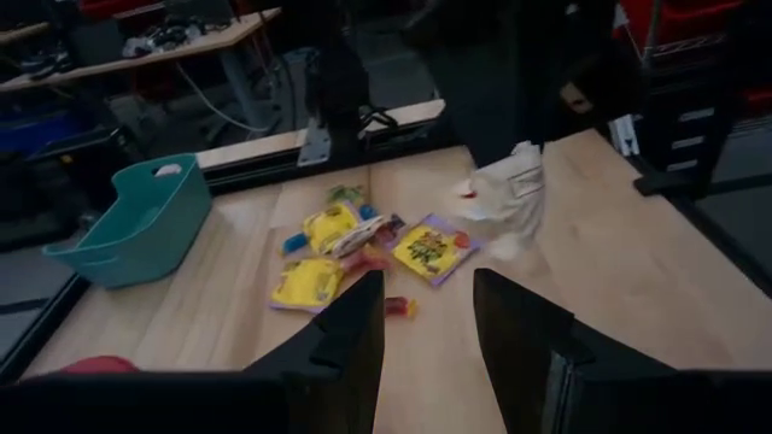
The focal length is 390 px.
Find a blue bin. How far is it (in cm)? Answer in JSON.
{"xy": [133, 247], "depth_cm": 45.5}
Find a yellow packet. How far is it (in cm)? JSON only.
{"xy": [311, 276], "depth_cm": 42.5}
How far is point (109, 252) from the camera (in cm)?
45.0
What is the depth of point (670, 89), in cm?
55.1
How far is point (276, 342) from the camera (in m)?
0.384
